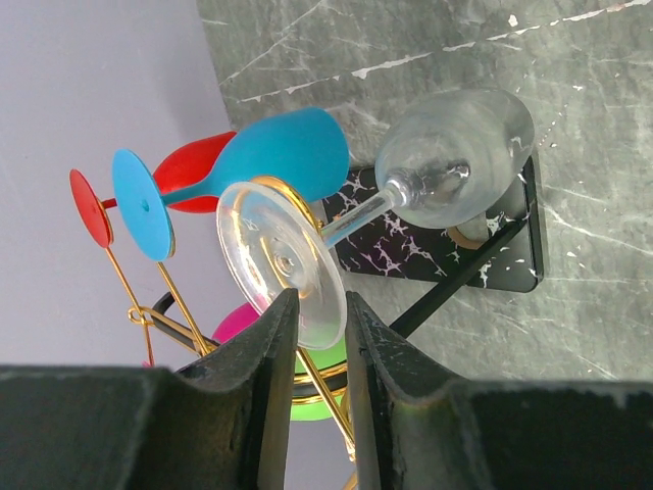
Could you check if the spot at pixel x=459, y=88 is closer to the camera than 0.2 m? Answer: No.
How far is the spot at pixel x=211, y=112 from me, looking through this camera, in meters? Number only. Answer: 0.624
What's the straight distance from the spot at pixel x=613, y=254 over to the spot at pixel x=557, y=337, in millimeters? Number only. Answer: 107
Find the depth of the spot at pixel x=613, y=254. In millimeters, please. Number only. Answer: 333
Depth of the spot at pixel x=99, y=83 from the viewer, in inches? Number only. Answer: 20.1
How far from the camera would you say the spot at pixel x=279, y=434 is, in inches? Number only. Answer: 3.4
